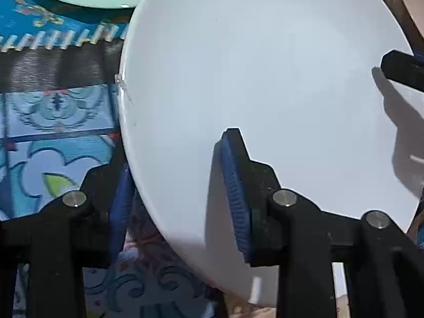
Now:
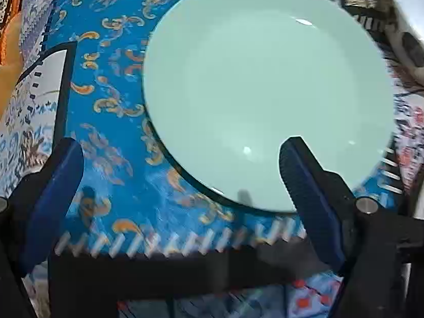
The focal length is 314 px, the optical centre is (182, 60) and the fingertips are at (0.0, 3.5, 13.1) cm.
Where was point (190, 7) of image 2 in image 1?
out of view
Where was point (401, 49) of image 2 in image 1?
out of view
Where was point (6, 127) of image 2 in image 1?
out of view
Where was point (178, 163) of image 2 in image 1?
out of view
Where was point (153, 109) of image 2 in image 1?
out of view
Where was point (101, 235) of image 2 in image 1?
out of view
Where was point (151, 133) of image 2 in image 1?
out of view
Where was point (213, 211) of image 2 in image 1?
[46, 18]
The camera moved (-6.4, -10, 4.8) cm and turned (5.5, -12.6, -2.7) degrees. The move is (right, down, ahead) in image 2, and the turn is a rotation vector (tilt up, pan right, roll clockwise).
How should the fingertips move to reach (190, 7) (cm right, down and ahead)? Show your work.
In image 1: out of view, so can't triangulate
Depth by eye ≈ 23.7 cm
Right of the camera = (x - centre x) * depth / focal length = (190 - 182) * 23.7 / 314 = 0.6 cm
Down from the camera = (y - centre y) * depth / focal length = (7 - 60) * 23.7 / 314 = -4.0 cm
From the fingertips = (right, down, depth) - fingertips = (0.6, -4.0, 23.7) - (0.0, 3.5, 13.1) = (0.6, -7.5, 10.6) cm
Between the fingers? no
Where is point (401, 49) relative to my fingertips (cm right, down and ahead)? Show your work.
In image 1: out of view, so can't triangulate
Depth by eye ≈ 22.3 cm
Right of the camera ≈ 18.9 cm
Down from the camera ≈ -1.0 cm
From the fingertips = (right, down, depth) - fingertips = (18.9, -1.0, 22.3) - (0.0, 3.5, 13.1) = (18.9, -4.5, 9.2) cm
Between the fingers? no
